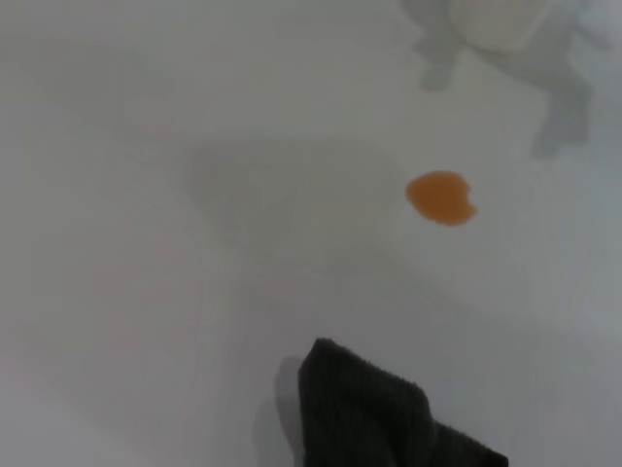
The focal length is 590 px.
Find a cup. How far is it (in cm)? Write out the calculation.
Location: (496, 19)
Edge pixels: (454, 26), (538, 26)
Apparent size = 538 - 454 = 84 px
Real size ≈ 4.8 cm
Distance = focal length × real size / apparent size = 590 × 4.8 / 84 = 33.7 cm
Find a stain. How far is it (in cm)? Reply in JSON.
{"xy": [441, 197], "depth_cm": 28.9}
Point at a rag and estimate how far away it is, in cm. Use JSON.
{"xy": [375, 413], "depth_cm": 19.5}
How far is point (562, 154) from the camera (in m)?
0.322
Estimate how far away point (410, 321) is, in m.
0.249
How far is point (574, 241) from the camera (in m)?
0.290
